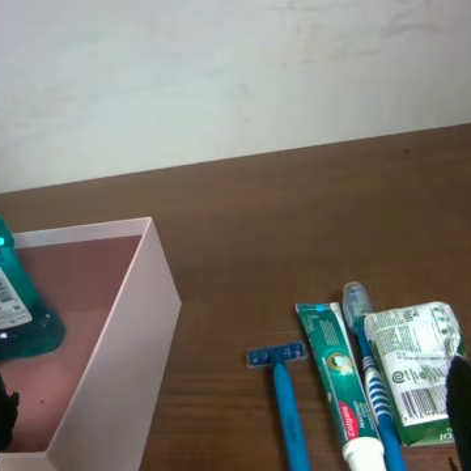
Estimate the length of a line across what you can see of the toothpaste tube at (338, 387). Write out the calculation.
Physical size ≈ 2.1 cm
Edge pixels: (326, 391), (360, 380)
Size in pixels = √((360 − 326)² + (391 − 380)²) = 36 px
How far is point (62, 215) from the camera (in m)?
0.595
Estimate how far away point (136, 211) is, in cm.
55.2
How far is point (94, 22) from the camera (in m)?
0.550
